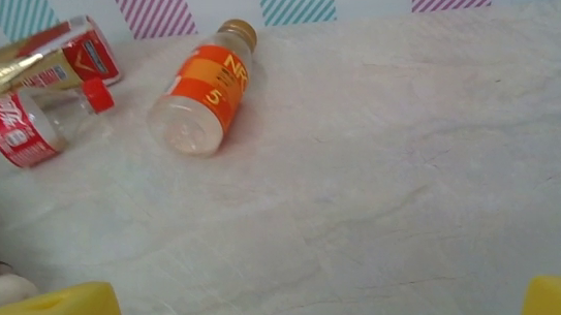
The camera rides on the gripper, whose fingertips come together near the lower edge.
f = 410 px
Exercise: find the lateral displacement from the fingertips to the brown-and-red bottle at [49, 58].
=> Estimate: 10.1 inches to the left.
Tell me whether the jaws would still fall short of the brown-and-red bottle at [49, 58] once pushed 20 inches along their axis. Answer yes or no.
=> no
